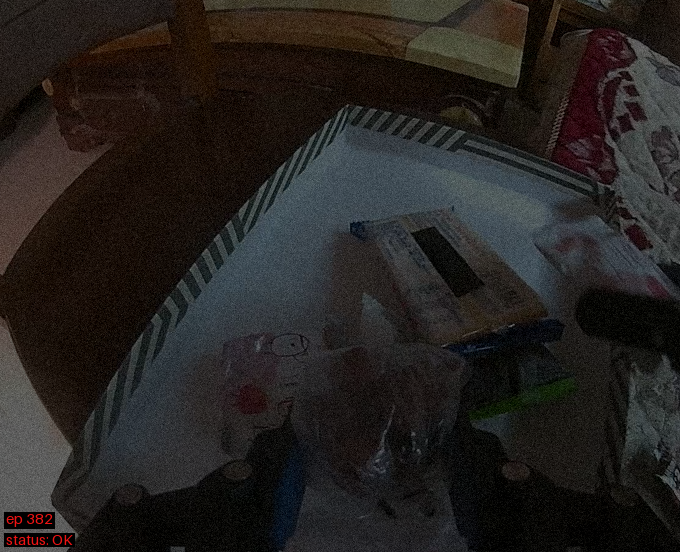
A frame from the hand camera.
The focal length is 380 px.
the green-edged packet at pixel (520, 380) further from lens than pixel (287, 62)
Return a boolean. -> false
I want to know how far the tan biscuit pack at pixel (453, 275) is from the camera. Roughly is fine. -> 17 cm
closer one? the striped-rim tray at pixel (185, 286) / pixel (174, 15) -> the striped-rim tray at pixel (185, 286)
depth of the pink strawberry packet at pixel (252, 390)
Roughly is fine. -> 16 cm
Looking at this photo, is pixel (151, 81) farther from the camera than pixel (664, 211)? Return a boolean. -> true
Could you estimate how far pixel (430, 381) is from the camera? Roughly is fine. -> 10 cm
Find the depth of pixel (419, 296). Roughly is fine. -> 16 cm
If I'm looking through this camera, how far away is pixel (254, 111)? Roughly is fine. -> 36 cm
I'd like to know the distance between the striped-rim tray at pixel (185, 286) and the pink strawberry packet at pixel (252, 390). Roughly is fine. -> 7 cm
